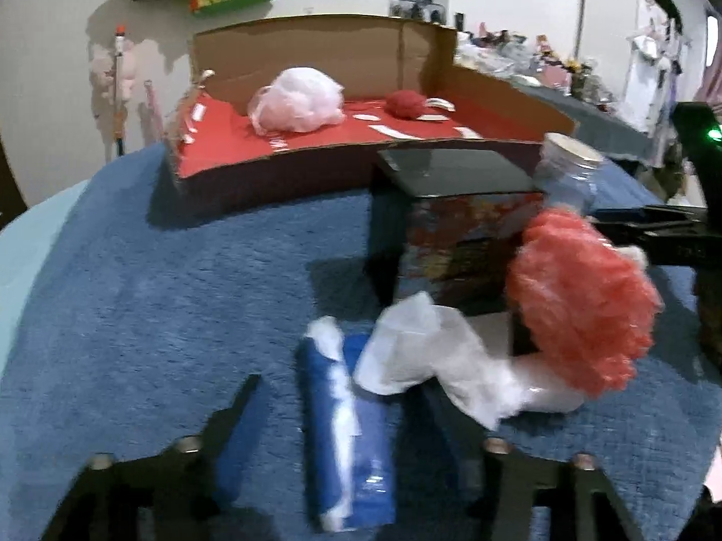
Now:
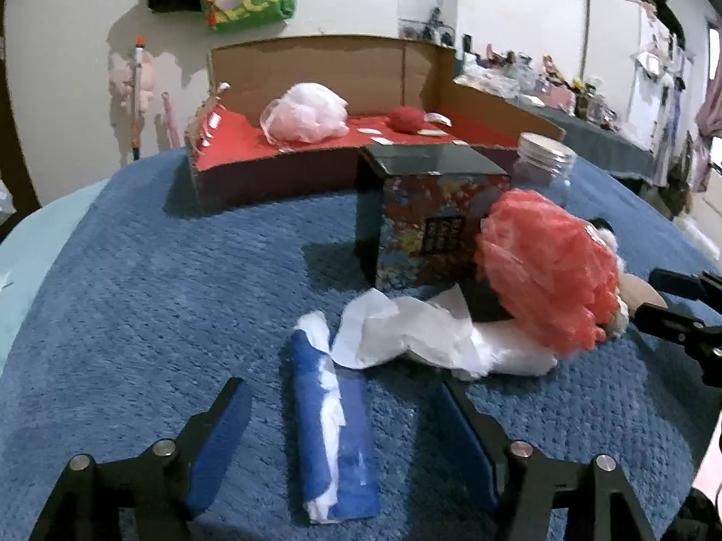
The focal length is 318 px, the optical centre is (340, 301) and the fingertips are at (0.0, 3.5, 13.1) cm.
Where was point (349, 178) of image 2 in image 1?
[354, 179]
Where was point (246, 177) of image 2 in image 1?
[237, 181]
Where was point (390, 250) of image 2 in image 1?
[410, 278]
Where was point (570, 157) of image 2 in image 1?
[598, 164]
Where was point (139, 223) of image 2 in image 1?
[122, 238]
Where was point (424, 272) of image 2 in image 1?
[446, 296]
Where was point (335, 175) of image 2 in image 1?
[338, 176]
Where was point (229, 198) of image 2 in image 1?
[219, 205]
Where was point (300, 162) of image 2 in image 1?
[298, 162]
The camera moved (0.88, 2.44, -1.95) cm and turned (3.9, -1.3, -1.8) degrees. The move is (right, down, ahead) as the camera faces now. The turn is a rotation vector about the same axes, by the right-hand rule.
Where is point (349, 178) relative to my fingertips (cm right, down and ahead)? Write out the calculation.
In image 1: (354, 179)
Lens distortion: small
Corrected for the turn = (354, 179) rotated by (-3.9, 1.3, 1.8) degrees = (364, 204)
Shift in y = 204 - 178 = 26 px
Pixels from centre = 204 - 301 = -97 px
Depth = (focal length * move down - pixels from centre * move ahead) / shift = (318 * 2.44 - (-97) * (-1.95)) / 26 = (775.92 - 189.15) / 26 = 586.77 / 26 = 22.6 cm
Right of the camera ≈ 0.6 cm
Down from the camera ≈ -9.3 cm
From the fingertips = (right, down, depth) - fingertips = (0.6, -9.3, 22.6) - (0.0, 3.5, 13.1) = (0.6, -12.8, 9.5) cm
Between the fingers? no
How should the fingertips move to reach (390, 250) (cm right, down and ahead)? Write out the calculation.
In image 1: (410, 278)
Lens distortion: small
Corrected for the turn = (410, 278) rotated by (-3.9, 1.3, 1.8) degrees = (418, 302)
Shift in y = 302 - 250 = 52 px
Pixels from centre = 302 - 301 = 1 px
Depth = (focal length * move down - pixels from centre * move ahead) / shift = (318 * 2.44 - 1 * (-1.95)) / 52 = (775.92 - (-1.95)) / 52 = 777.87 / 52 = 15.0 cm
Right of the camera = (x - centre x) * depth / focal length = (390 - 340) * 15.0 / 318 = 2.4 cm
Down from the camera = (y - centre y) * depth / focal length = (250 - 301) * 15.0 / 318 = -2.4 cm
From the fingertips = (right, down, depth) - fingertips = (2.4, -2.4, 15.0) - (0.0, 3.5, 13.1) = (2.4, -5.9, 1.9) cm
Between the fingers? no
